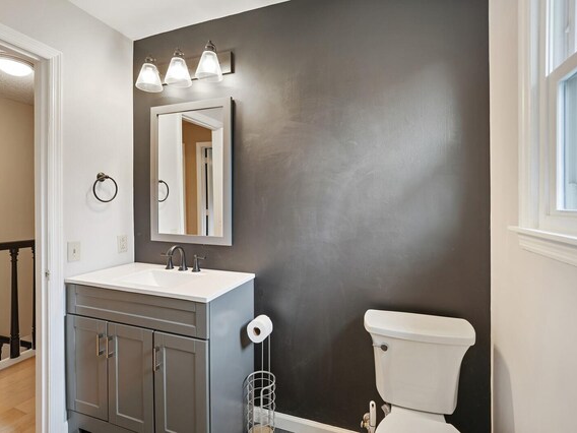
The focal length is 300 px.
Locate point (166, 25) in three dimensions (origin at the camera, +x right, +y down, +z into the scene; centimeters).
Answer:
(-80, -125, 197)

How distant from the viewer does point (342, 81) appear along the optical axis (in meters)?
1.62

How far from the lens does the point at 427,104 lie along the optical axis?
4.84ft

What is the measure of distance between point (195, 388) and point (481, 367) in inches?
53.4

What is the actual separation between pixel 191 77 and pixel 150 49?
43 centimetres

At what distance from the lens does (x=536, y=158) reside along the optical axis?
96 centimetres

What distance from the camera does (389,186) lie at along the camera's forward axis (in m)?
1.54

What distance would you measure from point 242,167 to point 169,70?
0.75m

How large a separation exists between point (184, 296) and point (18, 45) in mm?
1490

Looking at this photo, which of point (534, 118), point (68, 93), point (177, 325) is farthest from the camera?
point (68, 93)

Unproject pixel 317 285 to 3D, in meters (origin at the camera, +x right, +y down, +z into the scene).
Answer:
(0.16, 0.38, 1.68)

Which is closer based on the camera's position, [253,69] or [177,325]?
[177,325]

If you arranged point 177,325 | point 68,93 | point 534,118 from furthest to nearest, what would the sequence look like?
point 68,93 > point 177,325 > point 534,118

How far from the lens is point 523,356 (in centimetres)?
104

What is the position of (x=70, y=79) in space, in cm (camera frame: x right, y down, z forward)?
(-126, -79, 174)

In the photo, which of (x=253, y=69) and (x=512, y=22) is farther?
(x=253, y=69)

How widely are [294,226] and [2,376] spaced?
8.71 ft

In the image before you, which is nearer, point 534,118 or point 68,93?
point 534,118

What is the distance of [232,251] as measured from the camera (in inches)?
73.6

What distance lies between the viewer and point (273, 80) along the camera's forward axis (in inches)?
69.0

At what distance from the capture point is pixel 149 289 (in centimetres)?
149

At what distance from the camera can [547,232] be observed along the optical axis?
833 mm

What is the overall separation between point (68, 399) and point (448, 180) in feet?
7.75
